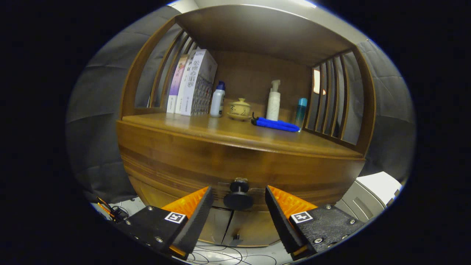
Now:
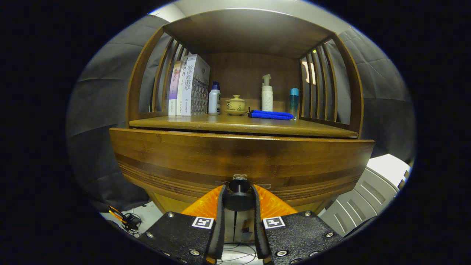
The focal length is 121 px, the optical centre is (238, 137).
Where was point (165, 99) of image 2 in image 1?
[165, 94]
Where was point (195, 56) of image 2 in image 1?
[203, 52]
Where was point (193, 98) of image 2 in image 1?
[195, 97]
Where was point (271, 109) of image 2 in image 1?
[276, 117]
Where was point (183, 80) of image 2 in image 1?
[187, 76]
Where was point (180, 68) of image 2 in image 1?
[185, 63]
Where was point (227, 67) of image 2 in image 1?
[235, 67]
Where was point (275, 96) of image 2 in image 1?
[282, 104]
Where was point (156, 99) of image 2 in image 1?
[156, 94]
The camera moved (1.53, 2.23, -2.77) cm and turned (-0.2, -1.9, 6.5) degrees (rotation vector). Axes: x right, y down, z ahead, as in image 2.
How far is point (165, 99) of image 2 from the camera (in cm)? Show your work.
Match in image 1: (165, 94)
Lens distortion: too large to triangulate
Depth by eye ≈ 33.4 cm
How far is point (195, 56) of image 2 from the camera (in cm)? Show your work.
Match in image 1: (203, 52)
Lens distortion: too large to triangulate
Depth by eye ≈ 29.4 cm
